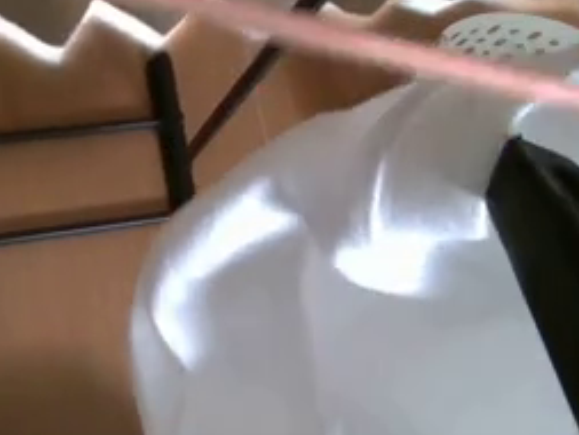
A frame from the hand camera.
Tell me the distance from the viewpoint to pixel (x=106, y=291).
1.144 meters from the camera.
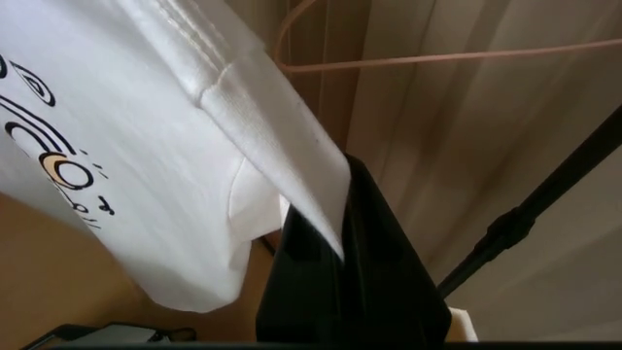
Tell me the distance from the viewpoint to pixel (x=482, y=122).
0.588 meters from the camera.
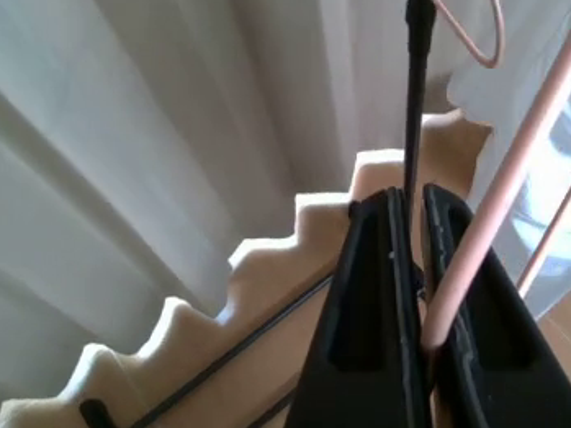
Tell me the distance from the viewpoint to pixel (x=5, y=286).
0.882 meters from the camera.
